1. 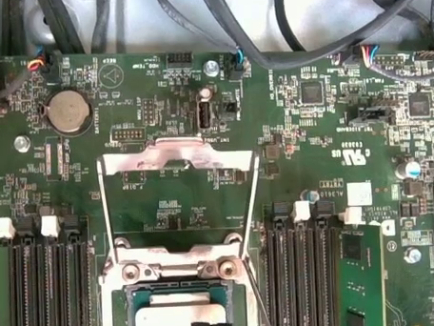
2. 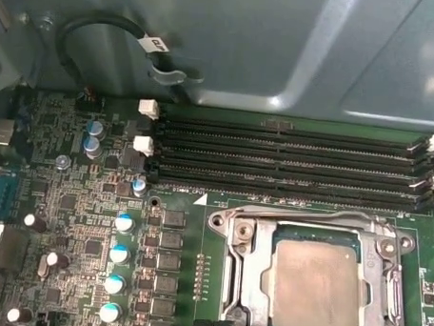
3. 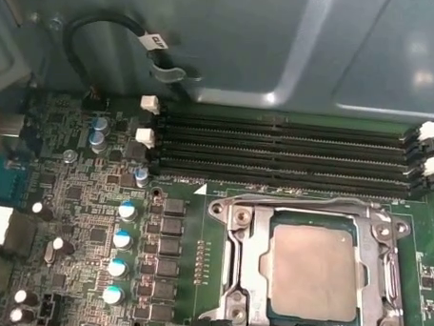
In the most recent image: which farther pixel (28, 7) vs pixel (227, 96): pixel (227, 96)
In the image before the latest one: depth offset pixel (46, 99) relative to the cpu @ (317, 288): 30 mm
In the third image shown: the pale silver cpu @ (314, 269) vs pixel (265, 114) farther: pixel (265, 114)
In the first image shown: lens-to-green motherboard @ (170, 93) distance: 192 mm
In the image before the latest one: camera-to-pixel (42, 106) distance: 199 mm
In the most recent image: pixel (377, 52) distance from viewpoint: 180 mm
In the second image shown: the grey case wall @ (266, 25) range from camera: 159 mm
